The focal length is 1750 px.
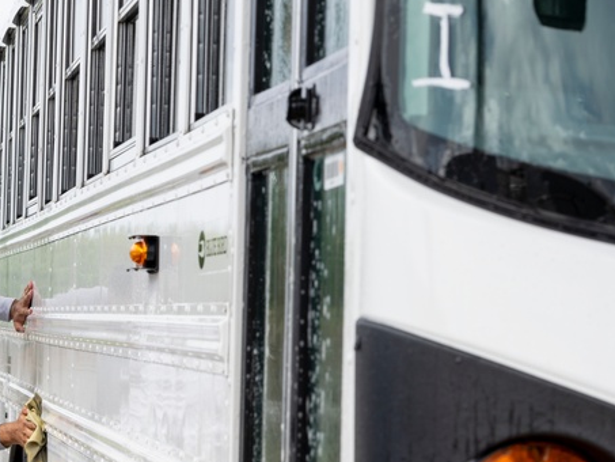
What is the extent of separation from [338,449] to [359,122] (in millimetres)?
494

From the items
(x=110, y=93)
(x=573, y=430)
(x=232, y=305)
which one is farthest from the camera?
(x=110, y=93)

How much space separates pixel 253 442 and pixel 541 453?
105cm

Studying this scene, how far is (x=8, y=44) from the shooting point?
979 centimetres

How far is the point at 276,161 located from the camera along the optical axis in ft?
10.4

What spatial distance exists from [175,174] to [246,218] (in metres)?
0.76

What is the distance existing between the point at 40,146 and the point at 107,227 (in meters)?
2.79

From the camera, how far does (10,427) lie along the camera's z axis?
635 centimetres

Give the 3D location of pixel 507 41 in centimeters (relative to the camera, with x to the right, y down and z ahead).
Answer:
(28, -27, 248)

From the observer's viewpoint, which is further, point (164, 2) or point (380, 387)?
point (164, 2)

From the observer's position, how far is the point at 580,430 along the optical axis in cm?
228

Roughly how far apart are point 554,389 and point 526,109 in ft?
1.33

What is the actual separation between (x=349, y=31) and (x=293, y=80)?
0.42m

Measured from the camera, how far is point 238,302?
131 inches

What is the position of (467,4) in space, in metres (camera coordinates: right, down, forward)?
(0.23, -0.32, 2.49)

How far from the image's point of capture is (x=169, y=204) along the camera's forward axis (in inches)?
163

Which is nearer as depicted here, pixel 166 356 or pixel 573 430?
pixel 573 430

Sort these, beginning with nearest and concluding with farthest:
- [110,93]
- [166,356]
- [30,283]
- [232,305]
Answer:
[232,305] → [166,356] → [110,93] → [30,283]

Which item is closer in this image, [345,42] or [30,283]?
[345,42]

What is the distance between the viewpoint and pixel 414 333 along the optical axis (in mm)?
2376

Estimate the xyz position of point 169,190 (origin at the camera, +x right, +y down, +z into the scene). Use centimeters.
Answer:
(-33, -10, 416)

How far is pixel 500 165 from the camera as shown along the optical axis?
241 centimetres

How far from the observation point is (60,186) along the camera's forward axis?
6.92 meters
